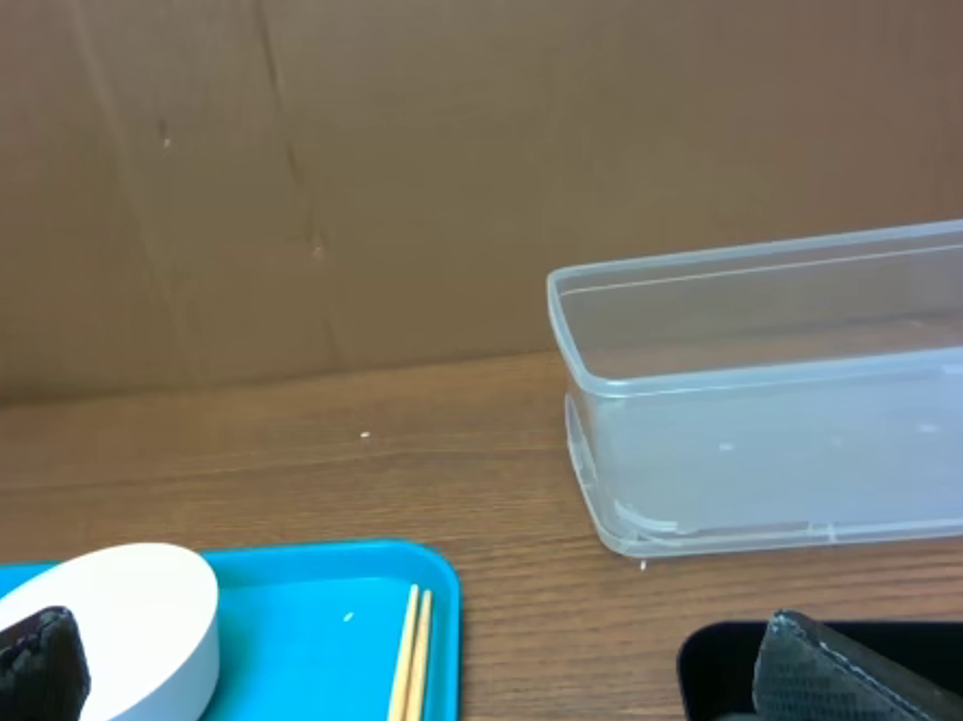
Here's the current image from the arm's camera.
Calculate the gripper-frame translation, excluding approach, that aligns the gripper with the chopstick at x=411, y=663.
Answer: 4 mm to the left, 177 mm down.
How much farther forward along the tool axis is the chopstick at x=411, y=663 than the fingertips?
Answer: 168 mm.
